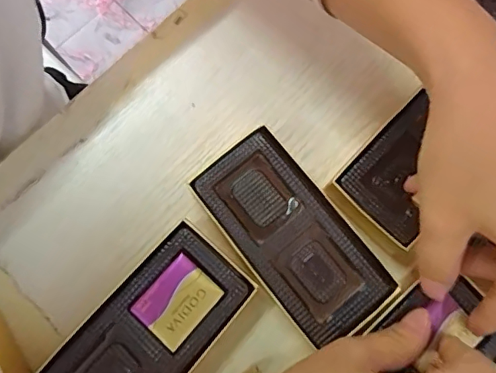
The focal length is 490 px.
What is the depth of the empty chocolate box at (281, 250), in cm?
28.1
